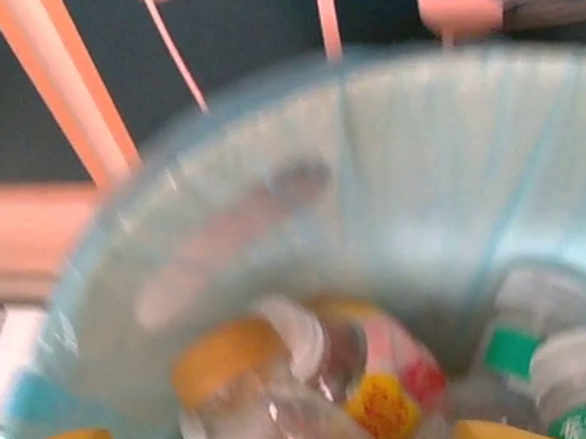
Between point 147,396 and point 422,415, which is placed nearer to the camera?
point 147,396

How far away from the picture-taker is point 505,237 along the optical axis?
0.862ft

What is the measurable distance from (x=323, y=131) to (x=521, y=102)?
0.218 ft

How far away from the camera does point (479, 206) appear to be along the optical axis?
25.1 centimetres

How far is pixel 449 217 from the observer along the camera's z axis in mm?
255

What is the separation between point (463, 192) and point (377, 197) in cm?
3.3

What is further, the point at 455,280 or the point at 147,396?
the point at 455,280

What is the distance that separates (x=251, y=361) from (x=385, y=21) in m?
0.18

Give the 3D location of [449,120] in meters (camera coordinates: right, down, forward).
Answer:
(0.054, -0.034, 0.220)

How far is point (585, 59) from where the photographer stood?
0.20 meters

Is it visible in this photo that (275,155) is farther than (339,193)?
No

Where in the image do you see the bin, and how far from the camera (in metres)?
(522, 155), 0.231 metres

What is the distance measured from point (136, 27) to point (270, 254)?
0.15 m

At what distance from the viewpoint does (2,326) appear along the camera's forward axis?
0.52 m

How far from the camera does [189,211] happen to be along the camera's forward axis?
0.655 feet

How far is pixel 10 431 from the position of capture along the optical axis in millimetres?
153

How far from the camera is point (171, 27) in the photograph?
0.32 m

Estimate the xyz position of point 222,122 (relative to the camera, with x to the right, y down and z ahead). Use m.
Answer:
(-0.022, -0.031, 0.200)
